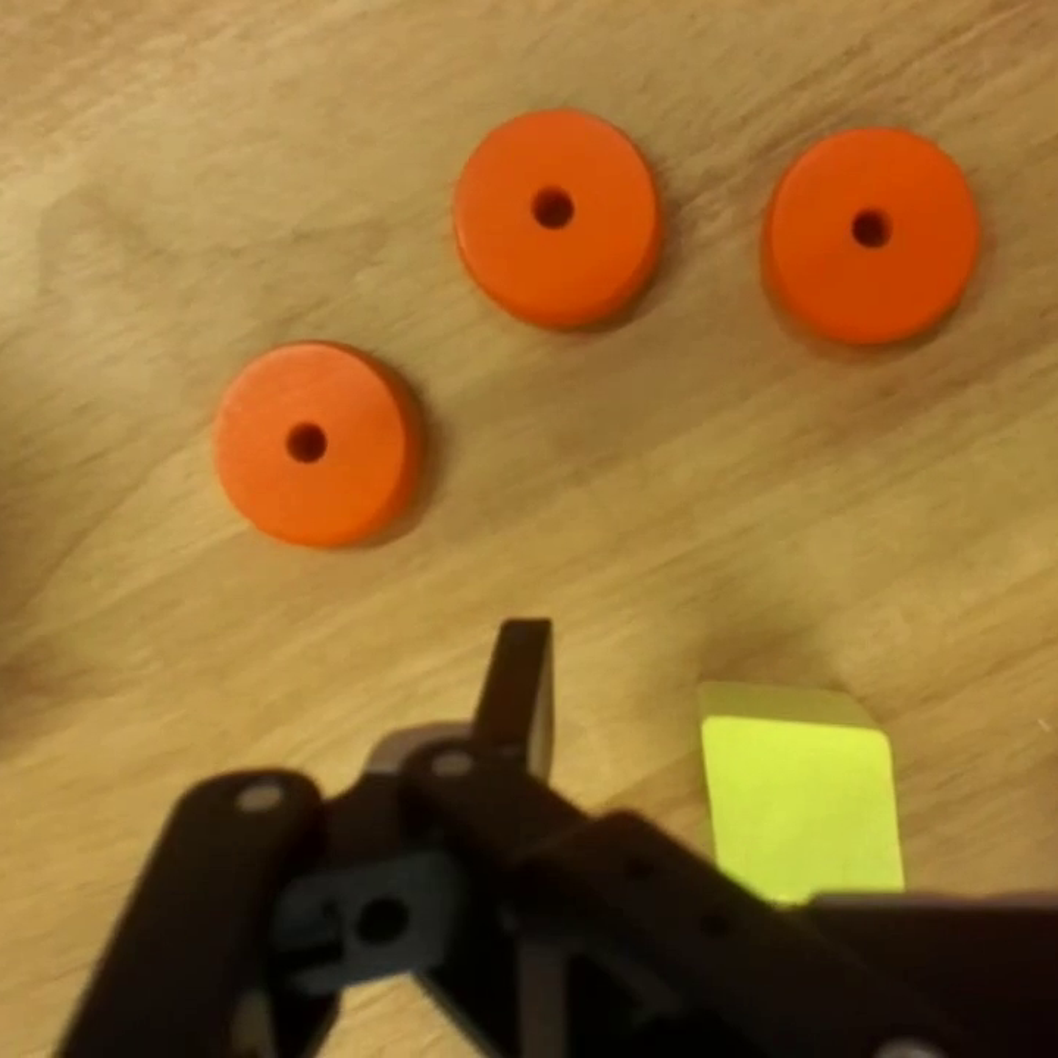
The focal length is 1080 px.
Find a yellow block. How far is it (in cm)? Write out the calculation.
Pixel: (798, 758)
Opposite edges: (710, 797), (892, 777)
Size in the image = √((892 − 710)² + (797 − 777)²) = 183 px
Actual size ≈ 2.9 cm
Distance from the camera = focal length × actual size ÷ size in the image = 1080 × 2.9 ÷ 183 = 17.1 cm
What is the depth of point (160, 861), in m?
0.098
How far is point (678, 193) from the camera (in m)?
0.198
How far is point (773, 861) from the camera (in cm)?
17.5
